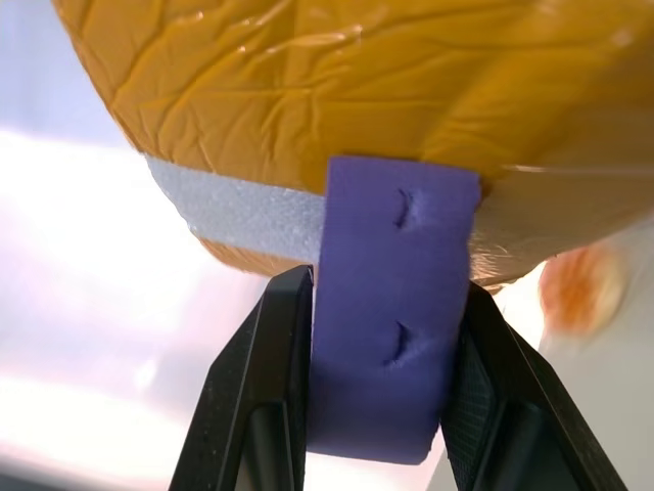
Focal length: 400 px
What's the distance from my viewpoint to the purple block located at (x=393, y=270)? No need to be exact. Roughly 7 cm from the viewpoint.
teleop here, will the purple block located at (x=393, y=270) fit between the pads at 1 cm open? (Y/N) N
